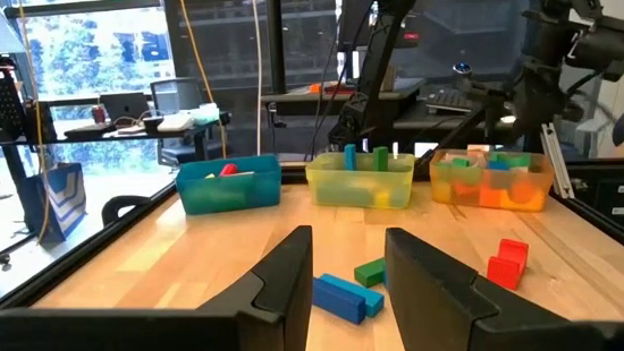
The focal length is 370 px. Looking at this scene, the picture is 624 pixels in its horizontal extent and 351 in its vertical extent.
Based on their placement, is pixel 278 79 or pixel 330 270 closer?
pixel 330 270

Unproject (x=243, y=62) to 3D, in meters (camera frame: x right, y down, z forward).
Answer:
(-0.594, -0.972, 3.172)

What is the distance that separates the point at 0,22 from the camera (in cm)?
285.5

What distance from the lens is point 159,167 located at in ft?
10.717

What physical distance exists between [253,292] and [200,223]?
0.575 m

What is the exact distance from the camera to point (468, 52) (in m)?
2.996

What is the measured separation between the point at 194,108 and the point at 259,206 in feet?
9.321

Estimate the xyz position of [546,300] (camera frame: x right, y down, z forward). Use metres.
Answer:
(0.239, 0.128, 0.373)

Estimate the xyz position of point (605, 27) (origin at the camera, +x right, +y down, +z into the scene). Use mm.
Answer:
(390, -197, 493)

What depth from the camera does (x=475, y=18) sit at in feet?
9.594

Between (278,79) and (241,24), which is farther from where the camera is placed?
(241,24)

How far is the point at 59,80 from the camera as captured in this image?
328.0 cm

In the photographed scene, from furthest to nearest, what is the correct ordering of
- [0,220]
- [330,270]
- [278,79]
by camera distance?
1. [0,220]
2. [278,79]
3. [330,270]

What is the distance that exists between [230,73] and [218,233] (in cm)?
287.1

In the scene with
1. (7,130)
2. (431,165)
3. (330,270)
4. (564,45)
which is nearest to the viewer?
(330,270)

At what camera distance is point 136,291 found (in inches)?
16.85

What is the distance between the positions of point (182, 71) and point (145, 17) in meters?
0.531

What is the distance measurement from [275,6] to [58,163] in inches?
101.43

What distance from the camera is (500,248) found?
16.93 inches

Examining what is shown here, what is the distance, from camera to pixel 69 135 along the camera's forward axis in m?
2.124

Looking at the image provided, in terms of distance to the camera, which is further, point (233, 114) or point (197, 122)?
point (233, 114)

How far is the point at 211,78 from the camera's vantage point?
3.232m
